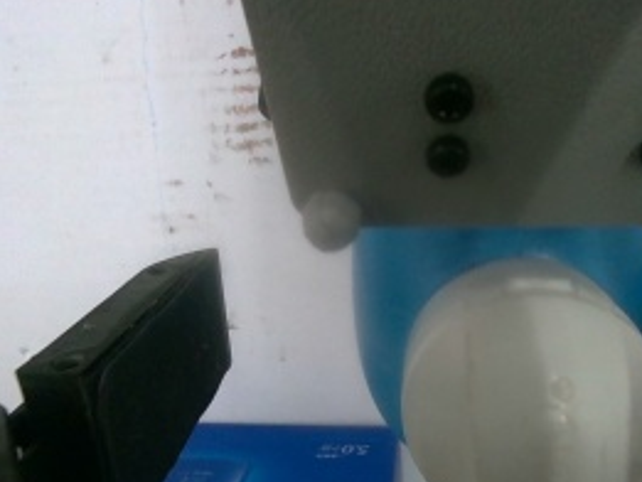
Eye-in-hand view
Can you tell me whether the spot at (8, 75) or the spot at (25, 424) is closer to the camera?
The spot at (25, 424)
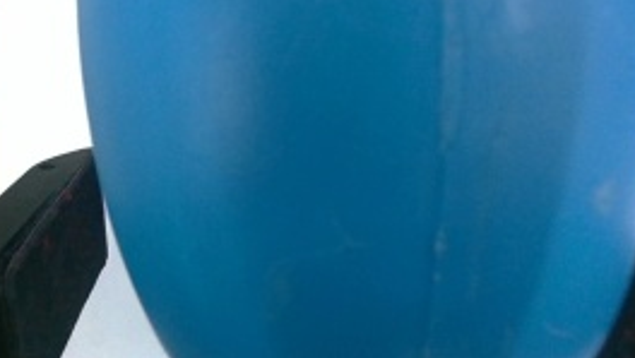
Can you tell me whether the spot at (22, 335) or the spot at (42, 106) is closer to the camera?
The spot at (22, 335)
